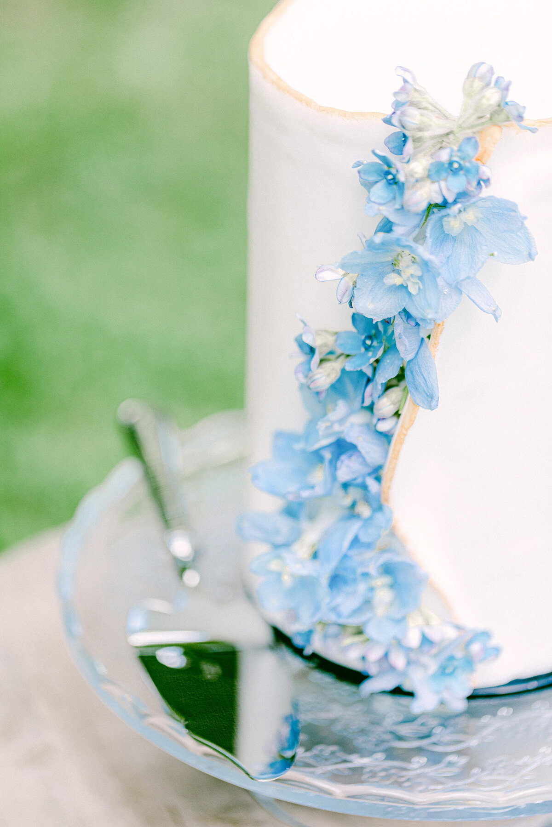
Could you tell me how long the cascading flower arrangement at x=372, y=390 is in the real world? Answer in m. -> 0.170
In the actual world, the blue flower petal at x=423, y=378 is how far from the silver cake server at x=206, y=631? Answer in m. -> 0.136
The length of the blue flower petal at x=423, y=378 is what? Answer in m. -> 0.018
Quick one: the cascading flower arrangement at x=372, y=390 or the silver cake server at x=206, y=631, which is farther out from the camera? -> silver cake server
